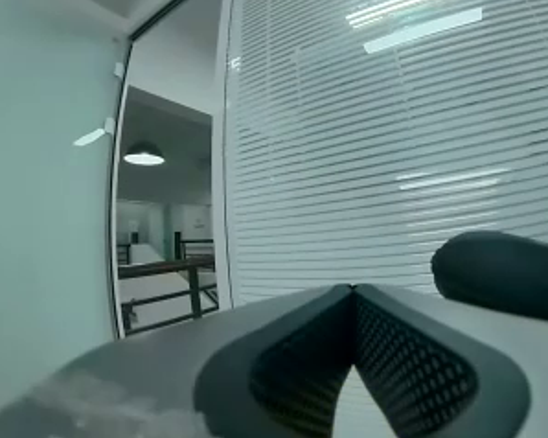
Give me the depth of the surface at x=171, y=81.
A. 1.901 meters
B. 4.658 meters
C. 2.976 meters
A
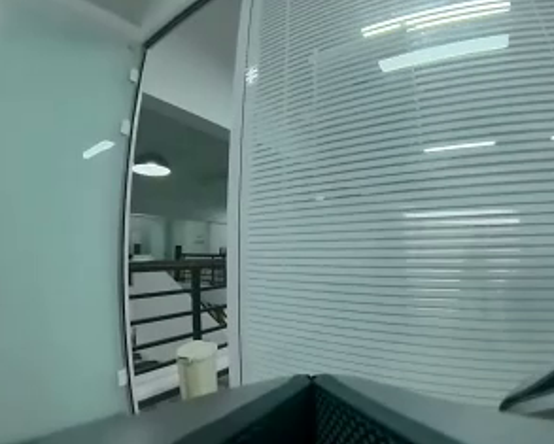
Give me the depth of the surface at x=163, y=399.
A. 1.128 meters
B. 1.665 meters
B
